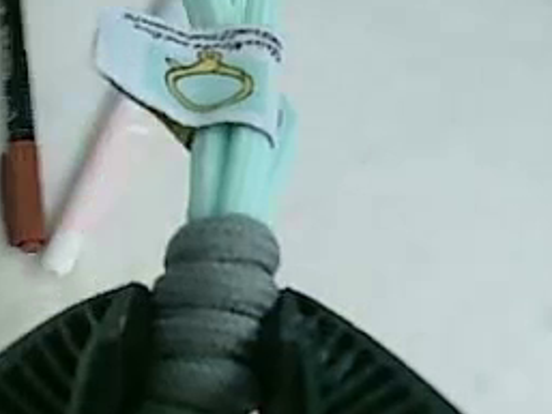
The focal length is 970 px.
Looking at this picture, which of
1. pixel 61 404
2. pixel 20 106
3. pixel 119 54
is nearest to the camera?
pixel 61 404

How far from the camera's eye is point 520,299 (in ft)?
1.267

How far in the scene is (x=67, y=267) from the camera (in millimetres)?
344

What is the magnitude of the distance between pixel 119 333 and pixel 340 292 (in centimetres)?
25.5

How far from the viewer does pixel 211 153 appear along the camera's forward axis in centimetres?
14.6

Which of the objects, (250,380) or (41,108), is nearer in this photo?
(250,380)

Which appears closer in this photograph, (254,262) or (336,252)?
(254,262)

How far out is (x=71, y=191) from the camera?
0.358 metres

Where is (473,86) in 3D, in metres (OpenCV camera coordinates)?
(0.086, -0.052, 0.419)

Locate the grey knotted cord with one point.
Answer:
[187, 395]

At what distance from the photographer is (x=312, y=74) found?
1.323 feet

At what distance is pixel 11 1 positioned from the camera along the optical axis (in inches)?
15.07

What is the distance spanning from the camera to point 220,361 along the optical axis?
13.3cm

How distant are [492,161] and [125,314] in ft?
0.998

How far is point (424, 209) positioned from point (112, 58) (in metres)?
0.254

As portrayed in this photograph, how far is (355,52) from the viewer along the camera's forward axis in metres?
0.411

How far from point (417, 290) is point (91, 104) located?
0.478ft

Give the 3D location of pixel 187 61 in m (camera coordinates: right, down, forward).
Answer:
(-0.014, -0.023, 0.152)
